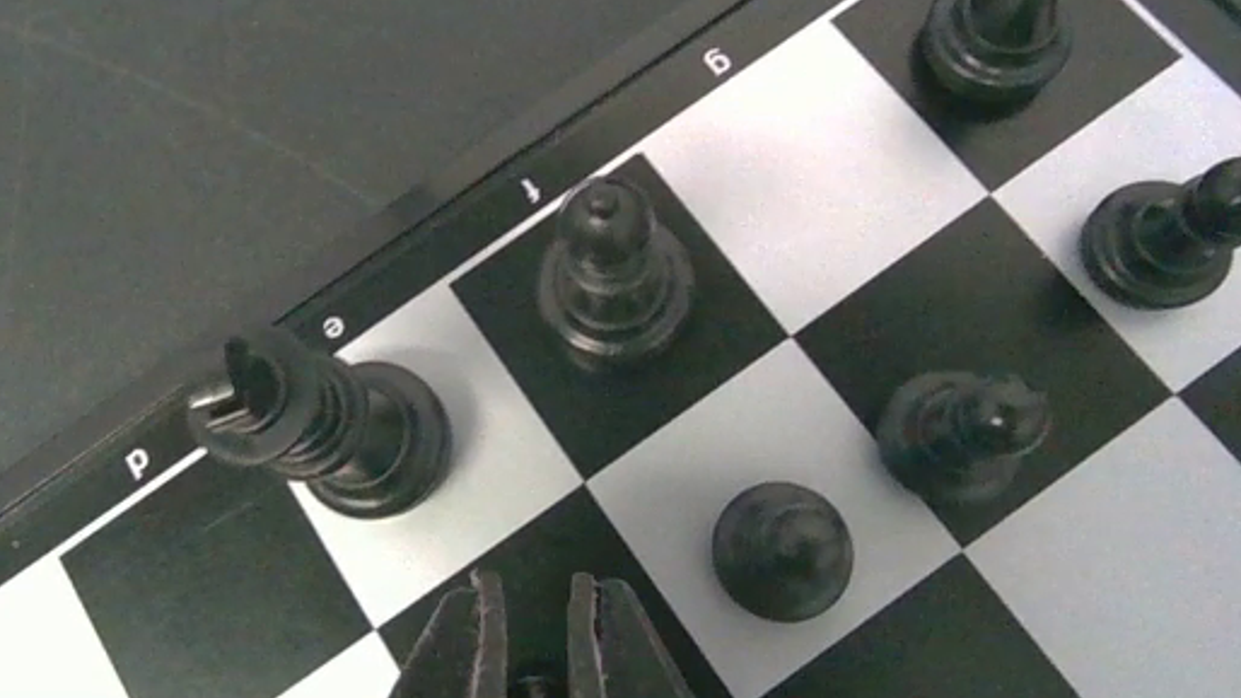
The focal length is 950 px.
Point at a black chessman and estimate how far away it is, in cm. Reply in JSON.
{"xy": [358, 431], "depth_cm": 9.5}
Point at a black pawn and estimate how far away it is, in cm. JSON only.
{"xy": [1157, 242], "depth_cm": 10.6}
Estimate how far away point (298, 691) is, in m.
0.12
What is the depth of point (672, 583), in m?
0.11
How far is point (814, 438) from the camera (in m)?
0.11
